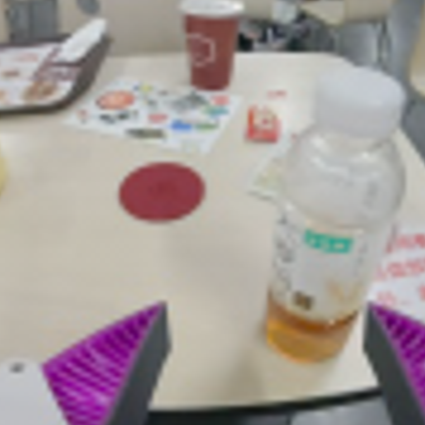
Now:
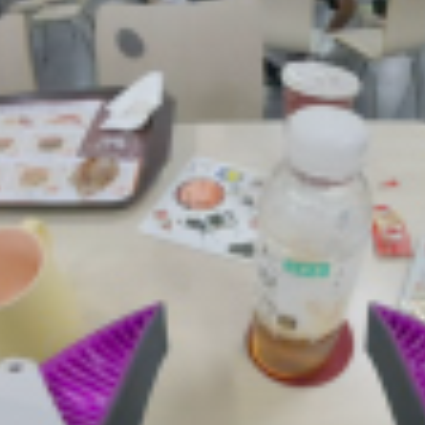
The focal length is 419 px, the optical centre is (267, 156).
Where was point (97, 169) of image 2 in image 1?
[42, 87]
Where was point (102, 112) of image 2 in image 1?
[54, 51]
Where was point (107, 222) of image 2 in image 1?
[43, 119]
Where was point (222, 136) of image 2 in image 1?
[145, 63]
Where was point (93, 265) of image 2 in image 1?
[25, 145]
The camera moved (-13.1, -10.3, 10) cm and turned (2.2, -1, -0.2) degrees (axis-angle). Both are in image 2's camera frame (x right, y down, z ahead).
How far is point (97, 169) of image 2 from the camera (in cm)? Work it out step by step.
Same point in image 1: (42, 87)
Lens distortion: too large to triangulate
Depth: about 49.4 cm
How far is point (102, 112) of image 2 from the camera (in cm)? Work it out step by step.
Same point in image 1: (54, 51)
Lens distortion: too large to triangulate
Depth: about 61.6 cm
